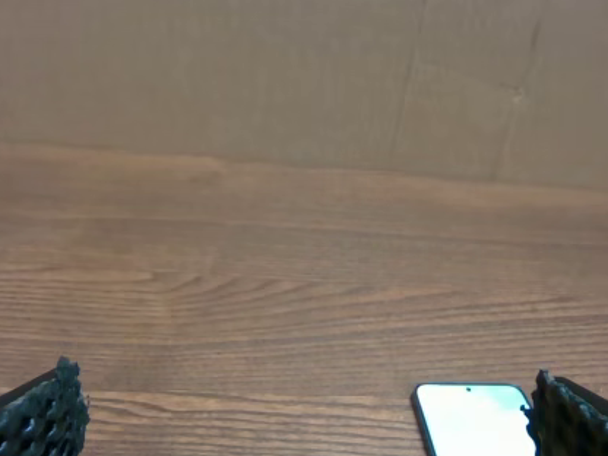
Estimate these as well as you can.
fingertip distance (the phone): 0.243 m.
